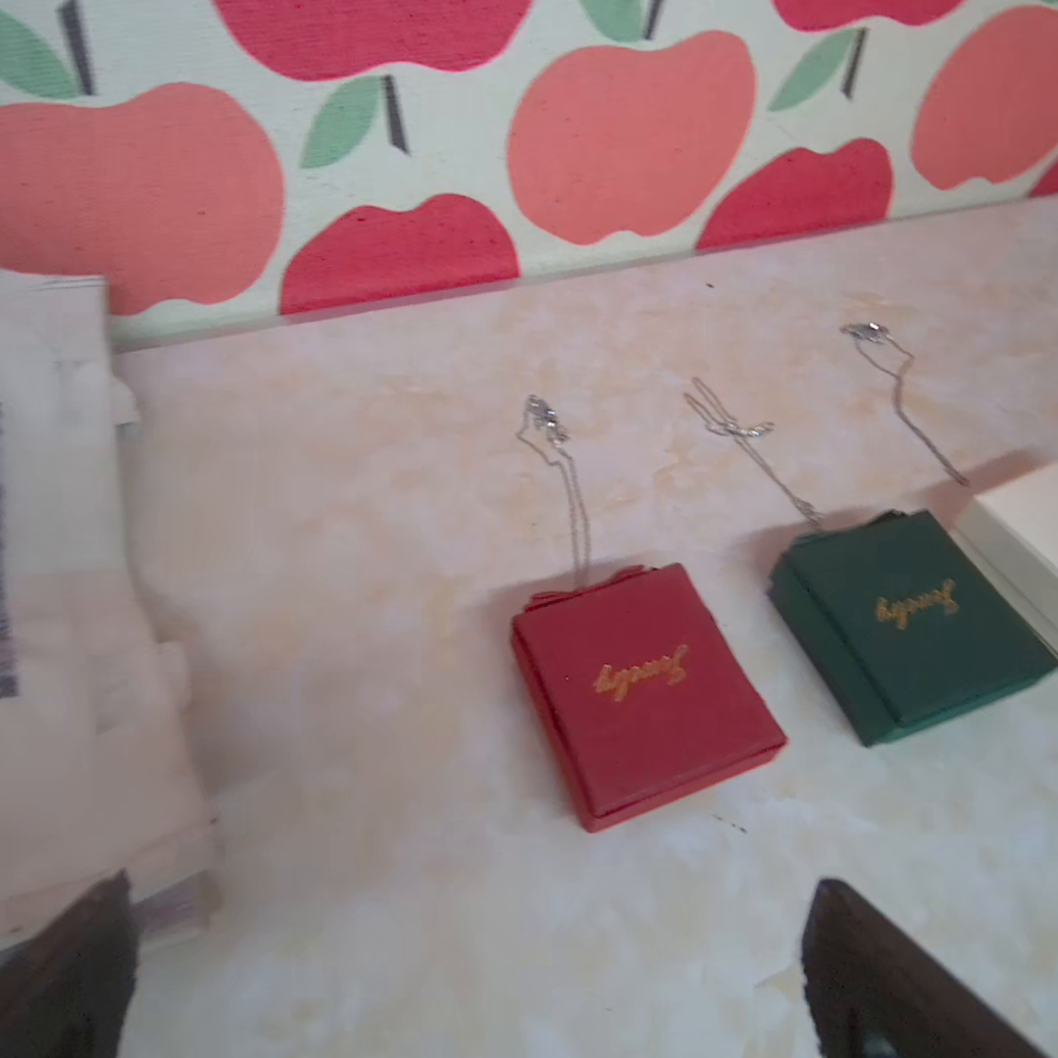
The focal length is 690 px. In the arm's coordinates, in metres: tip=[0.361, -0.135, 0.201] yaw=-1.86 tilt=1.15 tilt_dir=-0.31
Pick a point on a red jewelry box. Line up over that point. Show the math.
Red jewelry box: pixel (646, 700)
Where the gripper would land: (457, 1030)
Error right in the picture ≈ 0.075 m
Error up in the picture ≈ 0.101 m
Picture right, in the arm's axes = (cos(yaw), sin(yaw)) = (cos(-1.86), sin(-1.86)) = (-0.285, -0.958)
Picture up, in the arm's axes = (-sin(yaw), cos(yaw)) = (0.958, -0.285)
Move = error right × picture right + error up × picture up = 0.075 × (-0.285, -0.958) + 0.101 × (0.958, -0.285) = (0.075, -0.101) m
Target = tip + move = (0.361, -0.135) + (0.075, -0.101) = (0.436, -0.236) m
Distance to move = √(0.075² + (-0.101)²) = 0.126 m
Already lined up (within 0.02 m)? 0.126 ≥ 0.02, so no
